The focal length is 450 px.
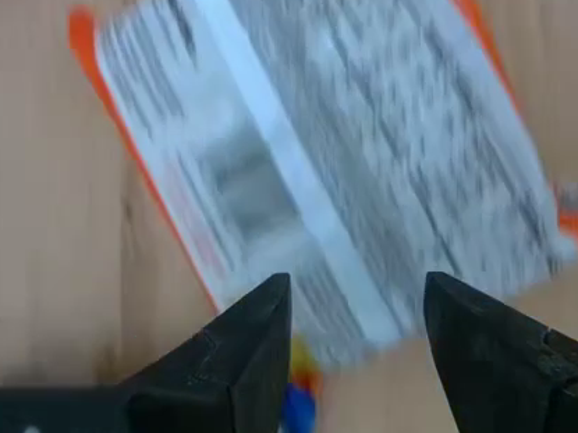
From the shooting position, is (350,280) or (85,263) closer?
(350,280)

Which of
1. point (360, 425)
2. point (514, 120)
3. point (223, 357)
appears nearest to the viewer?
point (223, 357)

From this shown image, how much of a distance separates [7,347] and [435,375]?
5.99 inches

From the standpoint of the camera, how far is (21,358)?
16.7cm

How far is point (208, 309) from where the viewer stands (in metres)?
0.159

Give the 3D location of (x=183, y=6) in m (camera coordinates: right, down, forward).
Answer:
(-0.029, -0.058, 0.126)

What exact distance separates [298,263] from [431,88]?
0.058m

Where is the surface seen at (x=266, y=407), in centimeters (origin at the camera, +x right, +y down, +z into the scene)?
(-0.4, 3.3, 7.8)

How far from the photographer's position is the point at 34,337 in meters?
0.166

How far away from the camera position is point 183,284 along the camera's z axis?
0.523 ft

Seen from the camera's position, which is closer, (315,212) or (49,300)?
(315,212)

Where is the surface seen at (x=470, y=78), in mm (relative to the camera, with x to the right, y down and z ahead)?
(48, -36, 115)

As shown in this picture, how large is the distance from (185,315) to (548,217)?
0.390ft

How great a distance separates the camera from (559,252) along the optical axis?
118 mm

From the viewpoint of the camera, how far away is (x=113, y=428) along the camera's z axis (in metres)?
0.037

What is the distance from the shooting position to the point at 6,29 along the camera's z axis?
16.0 cm

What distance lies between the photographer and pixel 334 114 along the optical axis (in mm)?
119

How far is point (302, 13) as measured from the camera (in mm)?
121

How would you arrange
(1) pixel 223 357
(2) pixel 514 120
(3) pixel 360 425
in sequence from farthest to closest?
(3) pixel 360 425 > (2) pixel 514 120 > (1) pixel 223 357

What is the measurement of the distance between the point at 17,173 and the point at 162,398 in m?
0.152

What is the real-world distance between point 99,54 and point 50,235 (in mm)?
69

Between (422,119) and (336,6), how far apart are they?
0.038 m

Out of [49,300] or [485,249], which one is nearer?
[485,249]
